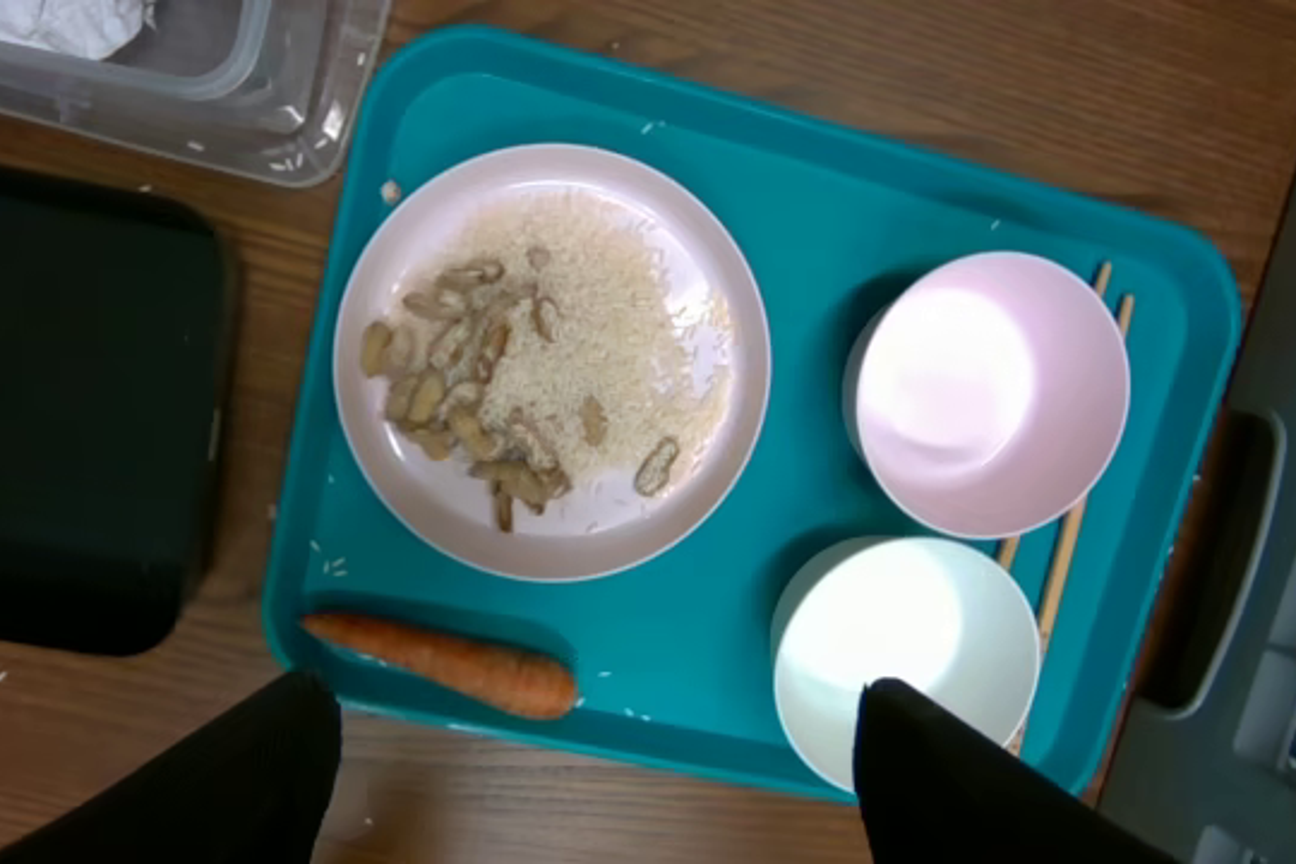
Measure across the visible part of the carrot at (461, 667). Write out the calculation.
Real span ~ 12.4 cm
Opposite edges: (308, 629), (575, 696)
Apparent span = sqrt((575 - 308)**2 + (696 - 629)**2) = 275 px
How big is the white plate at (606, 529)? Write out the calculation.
Real span ~ 18.7 cm
Opposite edges: (334, 362), (769, 362)
Apparent span = 769 - 334 = 435 px
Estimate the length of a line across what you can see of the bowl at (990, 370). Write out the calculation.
Real span ~ 11.5 cm
Opposite edges: (902, 294), (1081, 495)
Apparent span = sqrt((1081 - 902)**2 + (495 - 294)**2) = 269 px
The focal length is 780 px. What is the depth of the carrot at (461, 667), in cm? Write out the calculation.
Distance from the camera = focal length * real span / apparent span = 780 * 12.4 / 275 = 35.2 cm
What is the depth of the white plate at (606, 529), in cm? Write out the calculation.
Distance from the camera = focal length * real span / apparent span = 780 * 18.7 / 435 = 33.5 cm
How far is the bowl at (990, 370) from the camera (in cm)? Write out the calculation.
Distance from the camera = focal length * real span / apparent span = 780 * 11.5 / 269 = 33.3 cm
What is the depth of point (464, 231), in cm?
33.7
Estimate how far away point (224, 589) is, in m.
0.356
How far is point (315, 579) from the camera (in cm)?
35.8
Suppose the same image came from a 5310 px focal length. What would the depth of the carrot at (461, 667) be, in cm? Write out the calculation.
Distance from the camera = focal length * real span / apparent span = 5310 * 12.4 / 275 = 239.4 cm
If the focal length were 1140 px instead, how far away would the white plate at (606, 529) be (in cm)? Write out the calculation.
Distance from the camera = focal length * real span / apparent span = 1140 * 18.7 / 435 = 49.0 cm
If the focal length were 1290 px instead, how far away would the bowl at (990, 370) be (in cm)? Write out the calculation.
Distance from the camera = focal length * real span / apparent span = 1290 * 11.5 / 269 = 55.1 cm
